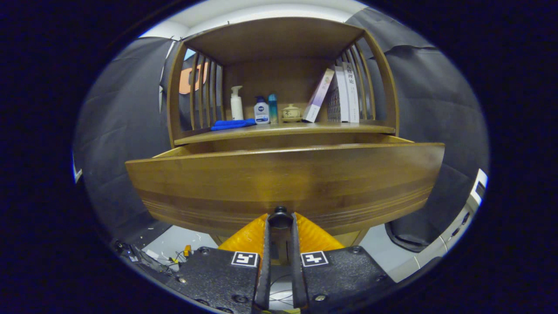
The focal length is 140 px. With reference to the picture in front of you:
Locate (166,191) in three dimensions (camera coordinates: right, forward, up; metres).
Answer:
(-0.165, 0.141, -0.052)

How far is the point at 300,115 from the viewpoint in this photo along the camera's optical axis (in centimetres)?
56.5

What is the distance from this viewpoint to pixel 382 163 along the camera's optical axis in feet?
0.42

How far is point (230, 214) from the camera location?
0.15 m

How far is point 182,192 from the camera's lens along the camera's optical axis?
0.14 metres

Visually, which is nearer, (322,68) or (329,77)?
(329,77)

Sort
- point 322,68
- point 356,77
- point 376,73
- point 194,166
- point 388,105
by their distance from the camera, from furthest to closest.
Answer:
1. point 376,73
2. point 322,68
3. point 356,77
4. point 388,105
5. point 194,166

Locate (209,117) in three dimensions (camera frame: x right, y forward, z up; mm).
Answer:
(-269, 439, 173)

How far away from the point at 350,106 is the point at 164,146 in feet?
4.19

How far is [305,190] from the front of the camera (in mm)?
139

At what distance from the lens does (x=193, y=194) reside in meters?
0.14

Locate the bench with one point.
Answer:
[285,128]

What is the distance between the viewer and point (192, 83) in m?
0.31

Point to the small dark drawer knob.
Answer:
[280, 212]

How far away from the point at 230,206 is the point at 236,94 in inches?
19.87

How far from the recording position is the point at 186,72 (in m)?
0.69

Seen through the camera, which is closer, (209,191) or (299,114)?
(209,191)

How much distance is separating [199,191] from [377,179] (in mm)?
210

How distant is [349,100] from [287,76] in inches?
11.83
